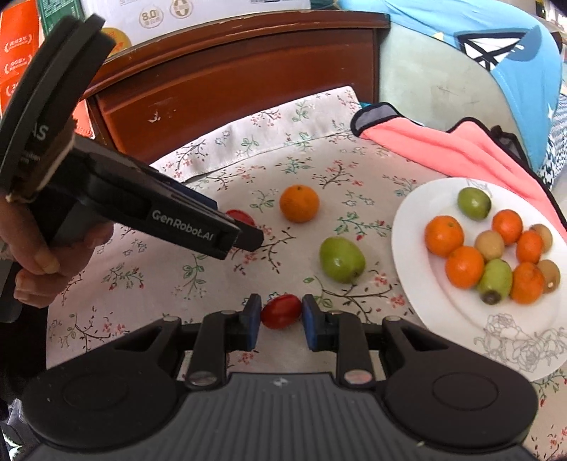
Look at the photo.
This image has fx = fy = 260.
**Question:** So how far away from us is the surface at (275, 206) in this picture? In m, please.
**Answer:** 0.243

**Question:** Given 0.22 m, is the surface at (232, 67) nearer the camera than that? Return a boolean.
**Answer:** False

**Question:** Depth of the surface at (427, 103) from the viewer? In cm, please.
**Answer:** 33.8

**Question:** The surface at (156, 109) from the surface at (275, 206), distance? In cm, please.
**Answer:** 20.3

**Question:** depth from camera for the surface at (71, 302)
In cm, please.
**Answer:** 19.7

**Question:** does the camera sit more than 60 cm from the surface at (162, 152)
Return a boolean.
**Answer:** False

